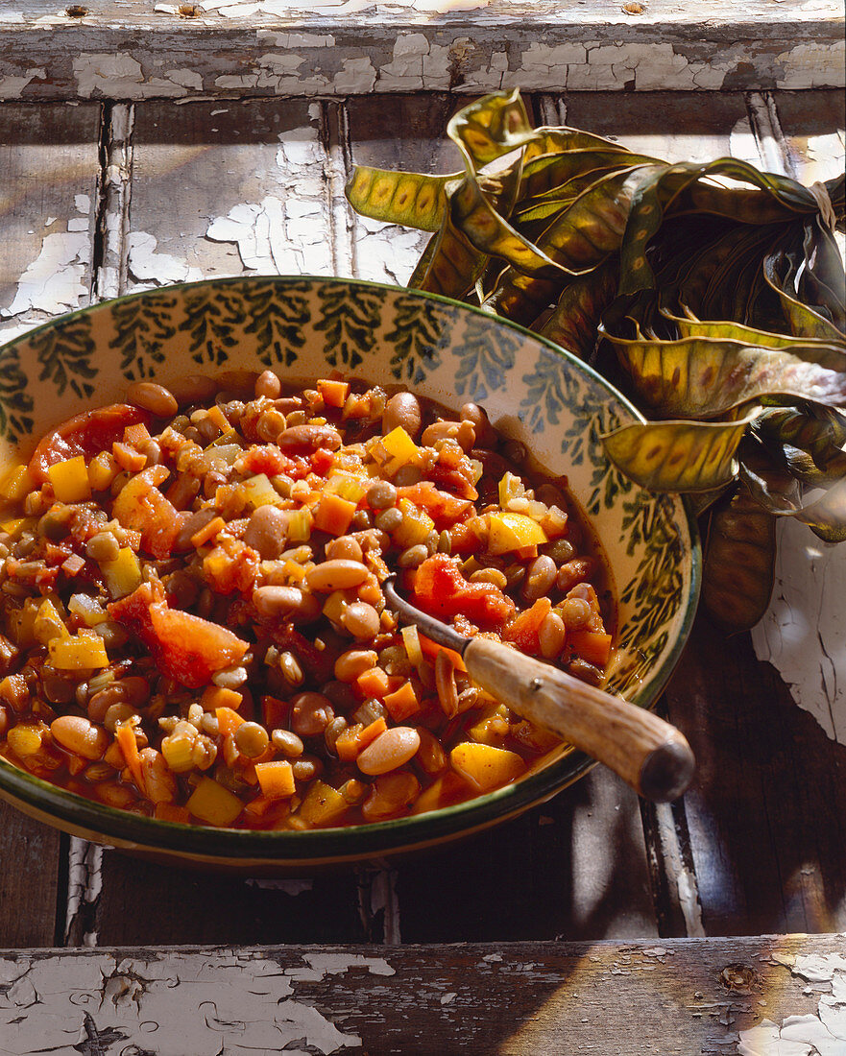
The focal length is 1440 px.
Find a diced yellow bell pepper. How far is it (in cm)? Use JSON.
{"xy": [486, 764], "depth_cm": 52.6}
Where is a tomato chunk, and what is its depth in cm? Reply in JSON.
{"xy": [178, 637], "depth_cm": 54.4}
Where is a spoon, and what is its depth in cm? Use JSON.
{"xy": [570, 708], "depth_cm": 45.3}
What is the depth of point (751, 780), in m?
0.592
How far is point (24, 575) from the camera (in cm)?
56.9
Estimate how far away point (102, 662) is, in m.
0.547
